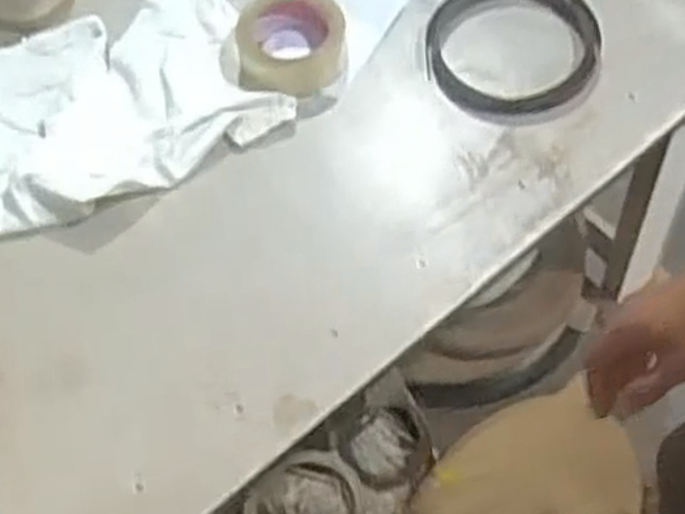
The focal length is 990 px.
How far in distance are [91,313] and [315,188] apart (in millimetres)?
229

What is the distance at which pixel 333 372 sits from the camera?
32.56 inches

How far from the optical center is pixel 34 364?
2.768 ft

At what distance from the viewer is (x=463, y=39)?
39.03 inches

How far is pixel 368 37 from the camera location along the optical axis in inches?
39.33

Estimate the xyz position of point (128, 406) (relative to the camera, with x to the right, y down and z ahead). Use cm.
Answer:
(-17.6, 12.3, 82.5)

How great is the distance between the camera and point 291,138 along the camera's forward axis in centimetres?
94.5

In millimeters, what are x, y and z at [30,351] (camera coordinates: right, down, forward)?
(-262, 80, 849)

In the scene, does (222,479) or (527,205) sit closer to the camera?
(222,479)

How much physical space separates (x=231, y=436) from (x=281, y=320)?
0.107 metres

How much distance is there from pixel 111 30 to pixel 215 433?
0.449 m

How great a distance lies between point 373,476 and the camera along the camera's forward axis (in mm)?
1396

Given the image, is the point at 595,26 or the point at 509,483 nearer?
the point at 595,26

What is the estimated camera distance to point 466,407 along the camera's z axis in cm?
141.5

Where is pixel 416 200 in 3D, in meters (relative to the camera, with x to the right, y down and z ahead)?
(0.069, -0.052, 0.912)

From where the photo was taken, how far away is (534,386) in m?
1.429

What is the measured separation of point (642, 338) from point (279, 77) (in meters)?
0.444

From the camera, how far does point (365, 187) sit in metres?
0.921

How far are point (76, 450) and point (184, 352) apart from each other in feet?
0.382

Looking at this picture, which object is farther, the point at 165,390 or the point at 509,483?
the point at 509,483

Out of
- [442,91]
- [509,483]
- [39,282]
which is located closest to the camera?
[39,282]

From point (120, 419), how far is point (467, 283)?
1.030 feet

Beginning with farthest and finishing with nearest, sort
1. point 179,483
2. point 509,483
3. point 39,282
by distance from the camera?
point 509,483
point 39,282
point 179,483
